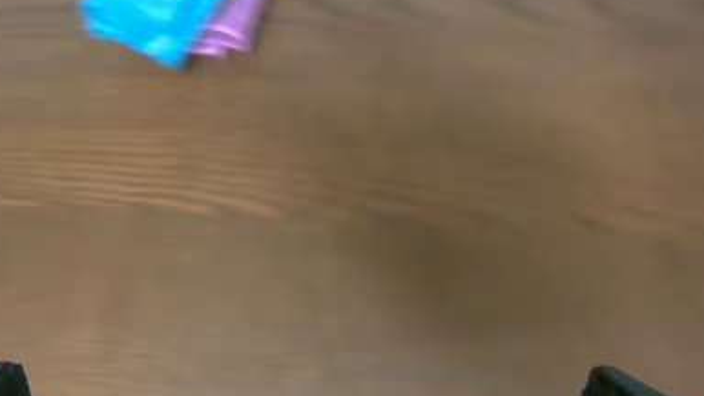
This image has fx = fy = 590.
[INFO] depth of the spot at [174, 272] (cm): 49.0
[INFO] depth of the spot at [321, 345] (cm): 46.8
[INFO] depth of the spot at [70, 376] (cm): 45.3
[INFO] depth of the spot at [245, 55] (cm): 58.6
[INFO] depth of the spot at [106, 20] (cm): 52.6
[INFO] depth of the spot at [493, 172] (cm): 53.5
